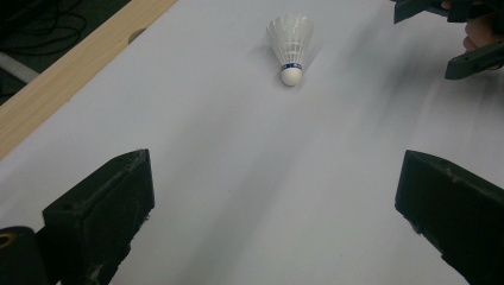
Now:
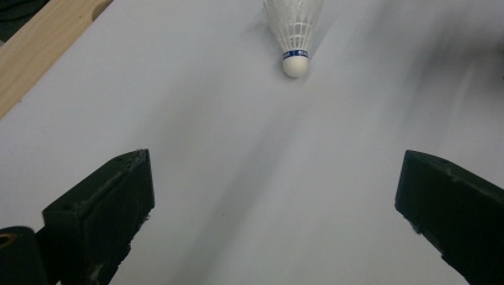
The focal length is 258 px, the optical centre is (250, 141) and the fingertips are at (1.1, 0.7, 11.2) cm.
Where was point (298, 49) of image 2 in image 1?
[293, 62]
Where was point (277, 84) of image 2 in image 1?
[277, 92]
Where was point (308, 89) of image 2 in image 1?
[303, 96]
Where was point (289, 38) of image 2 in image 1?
[286, 54]
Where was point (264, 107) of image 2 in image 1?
[265, 108]
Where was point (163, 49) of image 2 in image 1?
[184, 64]
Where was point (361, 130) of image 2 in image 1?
[349, 130]
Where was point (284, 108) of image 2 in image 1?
[282, 110]
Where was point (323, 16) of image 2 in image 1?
[314, 40]
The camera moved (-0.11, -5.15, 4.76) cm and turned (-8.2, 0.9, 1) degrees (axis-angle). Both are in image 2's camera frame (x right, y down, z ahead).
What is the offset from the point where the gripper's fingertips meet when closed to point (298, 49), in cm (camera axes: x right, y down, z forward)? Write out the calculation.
Same point in image 1: (293, 62)
Lens distortion: small
Without the rotation = (293, 62) rotated by (8.2, -0.9, -1) degrees = (289, 19)
Disparity in y = 19 - 49 = -30 px
Pixels from centre = 19 - 141 = -122 px
Depth = (focal length × move down - pixels from centre × move ahead) / disparity = (258 × (-5.15) - (-122) × 4.76) / (-30) = (-1328.7 - (-580.72)) / (-30) = -747.98 / (-30) = 24.9 cm
Right of the camera = (x - centre x) × depth / focal length = (298 - 250) × 24.9 / 258 = 4.6 cm
Down from the camera = (y - centre y) × depth / focal length = (49 - 141) × 24.9 / 258 = -8.9 cm
From the fingertips = (right, down, depth) - fingertips = (4.6, -8.9, 24.9) - (1.1, 0.7, 11.2) = (3.5, -9.6, 13.7) cm
Between the fingers? no
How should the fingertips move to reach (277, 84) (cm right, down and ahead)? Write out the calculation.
Same point in image 1: (277, 92)
Lens distortion: small
Without the rotation = (277, 92) rotated by (8.2, -0.9, -1) degrees = (273, 52)
Disparity in y = 52 - 84 = -32 px
Pixels from centre = 52 - 141 = -89 px
Depth = (focal length × move down - pixels from centre × move ahead) / disparity = (258 × (-5.15) - (-89) × 4.76) / (-32) = (-1328.7 - (-423.64)) / (-32) = -905.06 / (-32) = 28.3 cm
Right of the camera = (x - centre x) × depth / focal length = (277 - 250) × 28.3 / 258 = 3.0 cm
Down from the camera = (y - centre y) × depth / focal length = (84 - 141) × 28.3 / 258 = -6.3 cm
From the fingertips = (right, down, depth) - fingertips = (3.0, -6.3, 28.3) - (1.1, 0.7, 11.2) = (1.9, -7.0, 17.1) cm
Between the fingers? no
